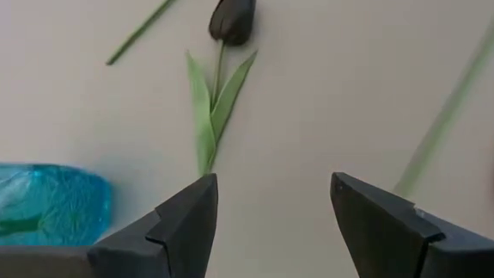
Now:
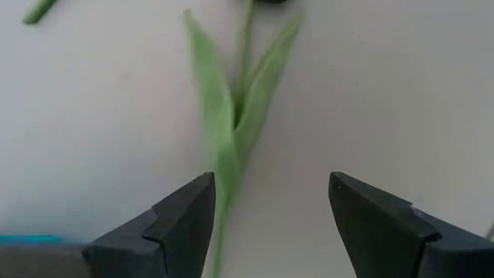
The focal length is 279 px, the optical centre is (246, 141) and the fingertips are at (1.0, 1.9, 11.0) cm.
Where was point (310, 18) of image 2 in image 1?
[260, 53]
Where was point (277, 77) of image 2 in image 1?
[240, 87]
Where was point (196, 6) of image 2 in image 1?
[192, 47]
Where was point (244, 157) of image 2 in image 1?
[217, 135]
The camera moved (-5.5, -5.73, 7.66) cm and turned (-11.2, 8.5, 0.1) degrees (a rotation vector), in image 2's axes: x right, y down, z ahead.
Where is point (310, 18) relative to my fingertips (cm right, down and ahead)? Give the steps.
Same point in image 1: (260, 53)
Lens distortion: small
Without the rotation = (260, 53) rotated by (11.2, -8.5, -0.1) degrees = (218, -12)
Disparity in x = 218 − 310 = -92 px
Pixels from centre = 218 − 246 = -28 px
Depth = (focal length × move right − pixels from centre × move ahead) / disparity = (279 × (-5.5) − (-28) × 7.66) / (-92) = (-1534.5 − (-214.48)) / (-92) = -1320.02 / (-92) = 14.3 cm
Right of the camera = (x − centre x) × depth / focal length = (310 − 246) × 14.3 / 279 = 3.3 cm
Down from the camera = (y − centre y) × depth / focal length = (18 − 141) × 14.3 / 279 = -6.3 cm
From the fingertips = (right, down, depth) − fingertips = (3.3, -6.3, 14.3) − (1.0, 1.9, 11.0) = (2.3, -8.2, 3.3) cm
If I closed now, would that point be between the fingertips? no
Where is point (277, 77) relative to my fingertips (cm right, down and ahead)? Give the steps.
Same point in image 1: (240, 87)
Lens distortion: small
Without the rotation = (240, 87) rotated by (11.2, -8.5, -0.1) degrees = (196, 26)
Disparity in x = 196 − 277 = -81 px
Pixels from centre = 196 − 246 = -50 px
Depth = (focal length × move right − pixels from centre × move ahead) / disparity = (279 × (-5.5) − (-50) × 7.66) / (-81) = (-1534.5 − (-383)) / (-81) = -1151.5 / (-81) = 14.2 cm
Right of the camera = (x − centre x) × depth / focal length = (277 − 246) × 14.2 / 279 = 1.6 cm
Down from the camera = (y − centre y) × depth / focal length = (77 − 141) × 14.2 / 279 = -3.3 cm
From the fingertips = (right, down, depth) − fingertips = (1.6, -3.3, 14.2) − (1.0, 1.9, 11.0) = (0.6, -5.2, 3.2) cm
If I closed now, would that point be between the fingertips? no
